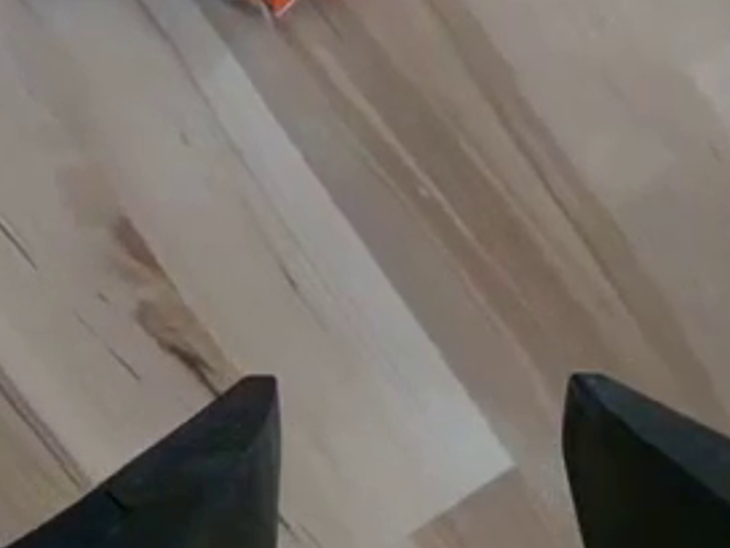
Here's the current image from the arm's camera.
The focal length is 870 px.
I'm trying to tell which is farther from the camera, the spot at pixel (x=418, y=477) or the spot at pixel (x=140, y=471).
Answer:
The spot at pixel (x=418, y=477)
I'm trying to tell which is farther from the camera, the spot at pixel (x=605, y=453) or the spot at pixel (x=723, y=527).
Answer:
The spot at pixel (x=605, y=453)
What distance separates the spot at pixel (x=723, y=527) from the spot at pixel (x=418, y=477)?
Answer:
6.0 inches
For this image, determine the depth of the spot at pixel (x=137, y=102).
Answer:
8.3 inches
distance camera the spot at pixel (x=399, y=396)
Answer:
8.5 inches
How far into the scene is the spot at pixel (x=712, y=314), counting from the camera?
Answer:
8.4 inches
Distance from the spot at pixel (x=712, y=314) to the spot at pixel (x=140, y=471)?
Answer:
6.8 inches
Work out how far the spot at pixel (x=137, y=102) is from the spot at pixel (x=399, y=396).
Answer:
3.8 inches
